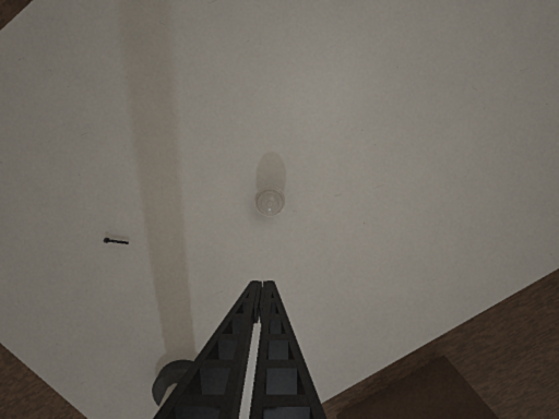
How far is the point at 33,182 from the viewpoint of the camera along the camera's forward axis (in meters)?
0.308

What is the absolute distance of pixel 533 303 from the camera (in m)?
1.187

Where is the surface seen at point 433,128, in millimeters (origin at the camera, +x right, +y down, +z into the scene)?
(200, -105, 305)

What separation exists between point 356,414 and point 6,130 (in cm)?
170.1

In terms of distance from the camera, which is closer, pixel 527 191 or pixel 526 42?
pixel 526 42

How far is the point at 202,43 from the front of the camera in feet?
0.912

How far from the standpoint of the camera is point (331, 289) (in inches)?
13.84

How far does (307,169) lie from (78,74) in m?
0.300

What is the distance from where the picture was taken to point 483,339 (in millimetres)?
1227

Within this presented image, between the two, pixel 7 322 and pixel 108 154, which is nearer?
pixel 108 154

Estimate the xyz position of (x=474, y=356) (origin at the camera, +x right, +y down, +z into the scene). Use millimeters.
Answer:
(1033, 779, 1248)

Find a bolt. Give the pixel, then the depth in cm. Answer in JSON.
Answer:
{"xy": [116, 241], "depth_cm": 32.2}

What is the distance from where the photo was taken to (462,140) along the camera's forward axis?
0.309m

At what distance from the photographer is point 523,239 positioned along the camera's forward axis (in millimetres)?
341

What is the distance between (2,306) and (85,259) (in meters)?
0.151

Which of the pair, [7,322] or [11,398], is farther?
[11,398]

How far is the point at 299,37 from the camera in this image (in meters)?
0.279

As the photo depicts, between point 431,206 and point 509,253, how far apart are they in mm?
144
